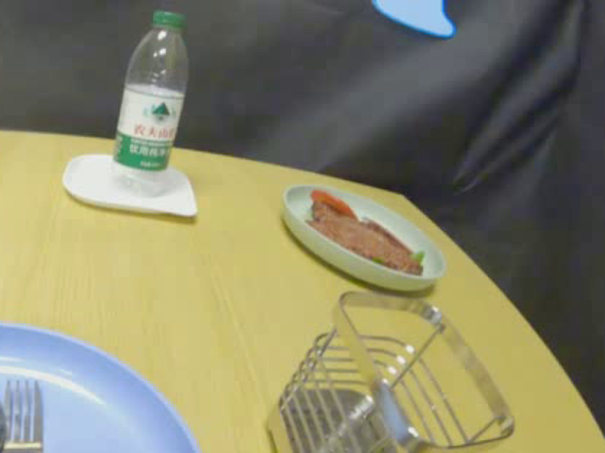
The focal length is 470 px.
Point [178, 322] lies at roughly 0.314 meters from the camera.
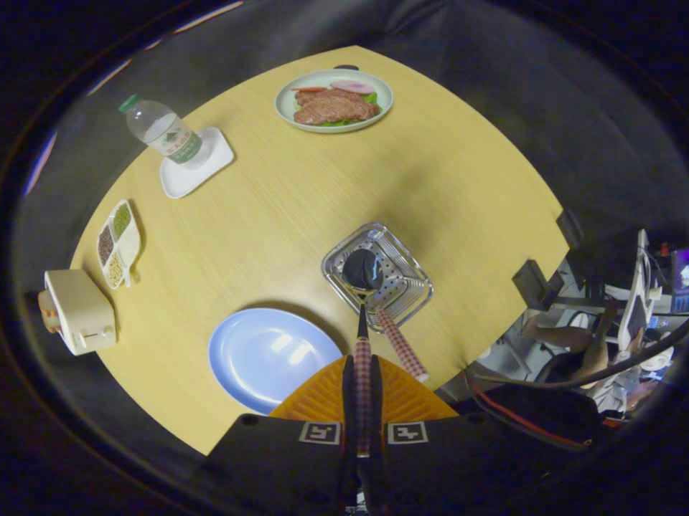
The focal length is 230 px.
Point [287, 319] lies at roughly 0.296 meters from the camera.
